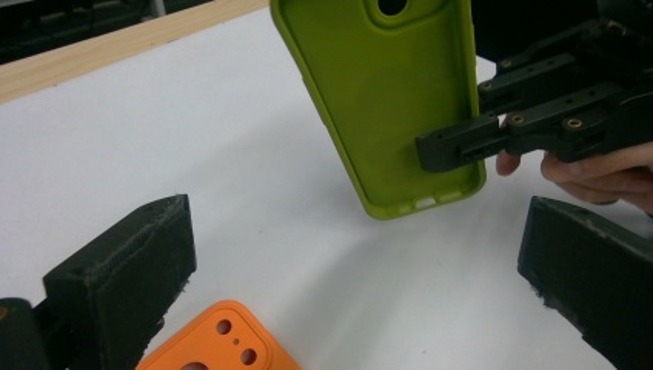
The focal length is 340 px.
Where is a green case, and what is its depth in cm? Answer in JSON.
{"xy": [384, 54], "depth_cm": 15.3}
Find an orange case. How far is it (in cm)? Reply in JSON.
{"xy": [225, 341], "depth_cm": 17.1}
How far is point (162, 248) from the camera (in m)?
0.074
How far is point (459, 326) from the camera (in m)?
0.209
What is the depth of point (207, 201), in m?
0.241
